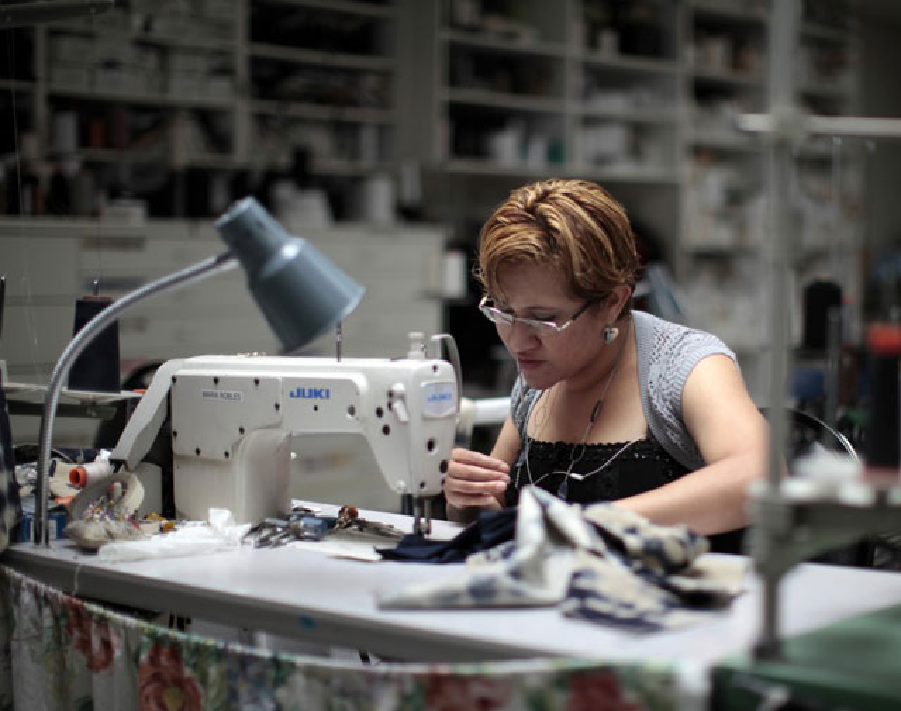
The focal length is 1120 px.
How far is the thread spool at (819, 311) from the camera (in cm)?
338.7
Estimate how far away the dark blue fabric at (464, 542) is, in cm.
148.6
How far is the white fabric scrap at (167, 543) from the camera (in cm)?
160.0
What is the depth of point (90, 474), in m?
1.749
